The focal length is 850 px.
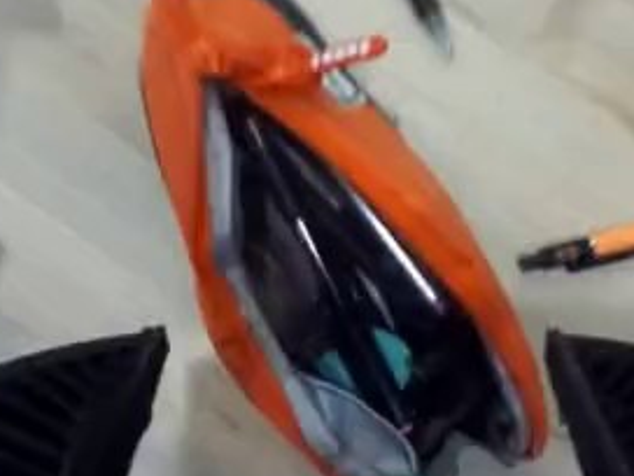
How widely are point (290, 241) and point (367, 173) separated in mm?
34

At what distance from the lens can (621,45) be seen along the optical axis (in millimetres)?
389

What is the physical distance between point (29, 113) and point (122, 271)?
0.269ft

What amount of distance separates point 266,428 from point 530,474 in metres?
0.121

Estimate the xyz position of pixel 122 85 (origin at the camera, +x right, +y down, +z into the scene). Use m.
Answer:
(-0.087, -0.068, 0.389)

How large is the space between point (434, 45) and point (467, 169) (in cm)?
5.8

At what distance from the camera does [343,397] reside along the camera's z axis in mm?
291

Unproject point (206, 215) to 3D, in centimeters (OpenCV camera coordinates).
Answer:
(-3.8, -0.7, 29.5)

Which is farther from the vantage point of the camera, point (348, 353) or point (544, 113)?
point (544, 113)

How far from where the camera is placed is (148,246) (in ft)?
1.263

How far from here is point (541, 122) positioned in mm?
387

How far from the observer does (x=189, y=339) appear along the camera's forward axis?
0.383 metres

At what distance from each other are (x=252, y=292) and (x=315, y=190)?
0.141 ft

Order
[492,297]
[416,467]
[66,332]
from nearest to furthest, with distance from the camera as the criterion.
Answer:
[492,297], [416,467], [66,332]

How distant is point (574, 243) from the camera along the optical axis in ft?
1.235

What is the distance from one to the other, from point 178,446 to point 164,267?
0.081 meters

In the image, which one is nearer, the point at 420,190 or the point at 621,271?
the point at 420,190

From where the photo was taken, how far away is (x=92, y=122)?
1.272ft

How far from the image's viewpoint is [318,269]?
0.280 m

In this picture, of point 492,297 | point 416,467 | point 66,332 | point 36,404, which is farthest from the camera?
point 66,332

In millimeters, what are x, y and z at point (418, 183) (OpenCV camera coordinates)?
(35, -19, 296)

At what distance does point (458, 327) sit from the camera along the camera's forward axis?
11.17 inches

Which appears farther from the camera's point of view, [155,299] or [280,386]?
[155,299]
